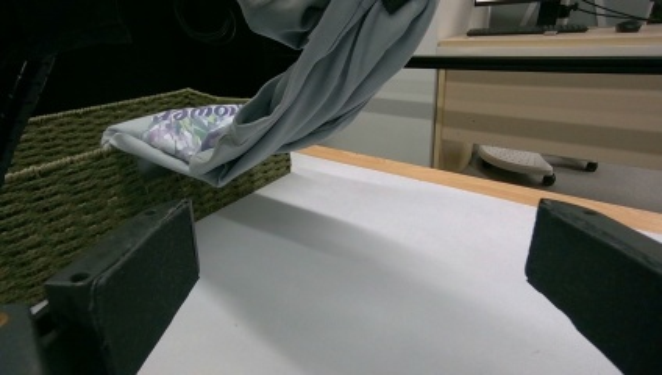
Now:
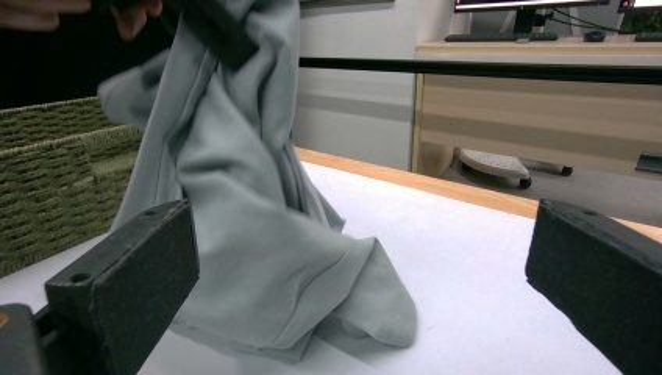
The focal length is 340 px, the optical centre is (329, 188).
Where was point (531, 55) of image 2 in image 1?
[561, 48]
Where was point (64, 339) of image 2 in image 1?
on the gripper
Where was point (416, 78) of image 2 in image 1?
[437, 75]
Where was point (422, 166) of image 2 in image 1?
[442, 163]
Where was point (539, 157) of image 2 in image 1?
[568, 153]
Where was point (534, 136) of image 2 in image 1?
[563, 132]
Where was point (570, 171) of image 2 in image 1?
[595, 166]
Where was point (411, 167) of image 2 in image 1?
[432, 164]
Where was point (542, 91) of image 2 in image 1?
[572, 85]
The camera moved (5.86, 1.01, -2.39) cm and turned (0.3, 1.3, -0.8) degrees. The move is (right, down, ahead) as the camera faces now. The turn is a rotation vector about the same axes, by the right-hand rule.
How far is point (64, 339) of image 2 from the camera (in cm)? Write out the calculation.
In image 1: it moves with the camera, so can't triangulate
Depth by eye ≈ 5.7 cm
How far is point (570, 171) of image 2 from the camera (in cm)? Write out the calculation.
In image 1: (595, 166)
Lens distortion: small
Corrected for the turn = (595, 166) rotated by (-0.3, -1.3, 0.8) degrees = (583, 172)
Shift in x = 583 − 570 = 13 px
Pixels from centre = 583 − 329 = 254 px
Depth = (focal length × move right − pixels from centre × move ahead) / shift = (340 × 5.86 − 254 × (-2.39)) / 13 = (1992.4 − (-607.06)) / 13 = 2599.46 / 13 = 200.0 cm
